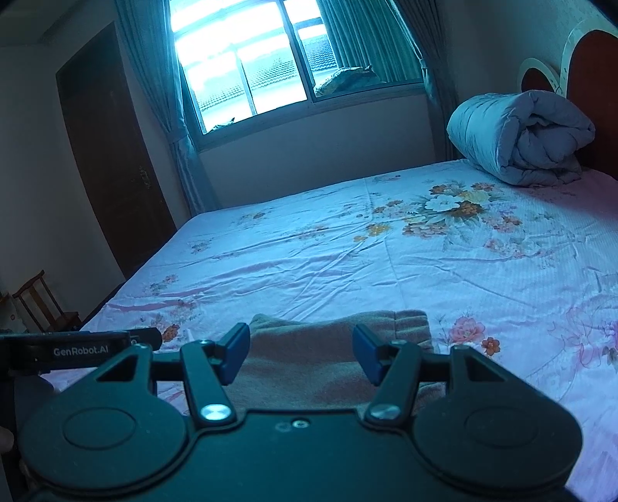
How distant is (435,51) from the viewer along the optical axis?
1.23 meters

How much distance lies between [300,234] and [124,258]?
2.16 metres

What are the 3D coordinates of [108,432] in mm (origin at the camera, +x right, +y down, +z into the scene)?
(-40, 36, 42)

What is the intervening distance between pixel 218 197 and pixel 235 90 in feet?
2.65

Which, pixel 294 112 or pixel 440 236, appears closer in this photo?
pixel 440 236

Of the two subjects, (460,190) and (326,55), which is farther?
(326,55)

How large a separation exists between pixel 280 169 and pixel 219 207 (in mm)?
503

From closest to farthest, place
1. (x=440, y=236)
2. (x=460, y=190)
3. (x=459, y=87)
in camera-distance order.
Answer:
(x=440, y=236), (x=460, y=190), (x=459, y=87)

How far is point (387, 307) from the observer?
0.49 m

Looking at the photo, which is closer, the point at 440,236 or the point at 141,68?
the point at 440,236

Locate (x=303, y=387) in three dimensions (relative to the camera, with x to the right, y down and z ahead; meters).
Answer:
(0.003, 0.160, 0.342)

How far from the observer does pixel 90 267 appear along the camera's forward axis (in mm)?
2058

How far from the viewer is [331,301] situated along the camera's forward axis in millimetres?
550

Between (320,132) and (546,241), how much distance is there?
147.7 centimetres

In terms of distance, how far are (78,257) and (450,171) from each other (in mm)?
2726

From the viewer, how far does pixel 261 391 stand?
353 millimetres

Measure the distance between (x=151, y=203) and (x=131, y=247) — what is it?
506mm

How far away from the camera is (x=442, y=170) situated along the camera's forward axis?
1.14m

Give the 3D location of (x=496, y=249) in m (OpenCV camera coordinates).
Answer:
(0.419, -0.025, 0.517)

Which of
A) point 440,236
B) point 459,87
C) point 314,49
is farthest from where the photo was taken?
point 314,49

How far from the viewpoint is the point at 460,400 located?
0.06 meters

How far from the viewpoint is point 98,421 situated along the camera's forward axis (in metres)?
0.04

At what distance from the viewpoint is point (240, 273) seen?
76.8 centimetres
